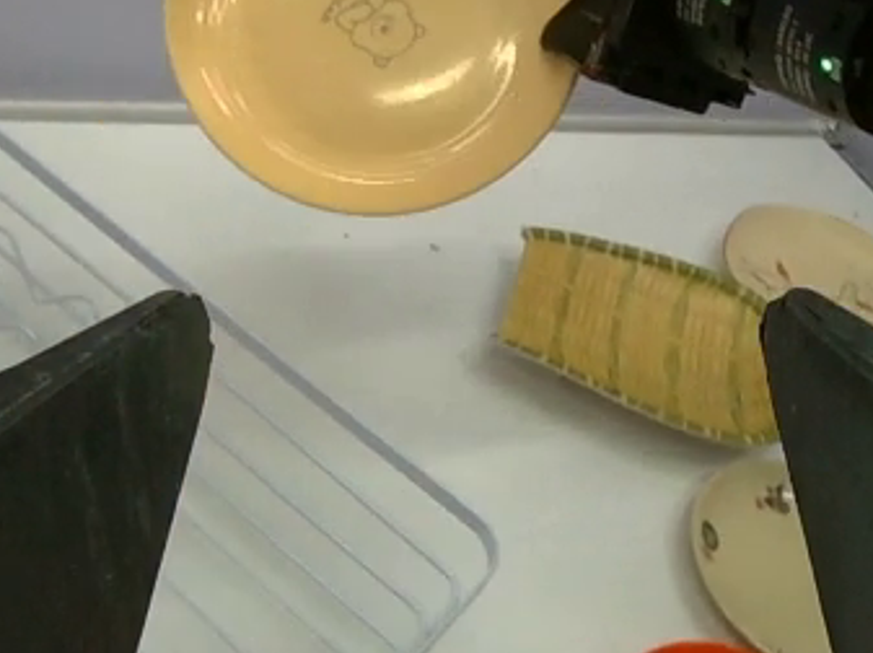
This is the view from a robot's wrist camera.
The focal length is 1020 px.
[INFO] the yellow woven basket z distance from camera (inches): 28.6
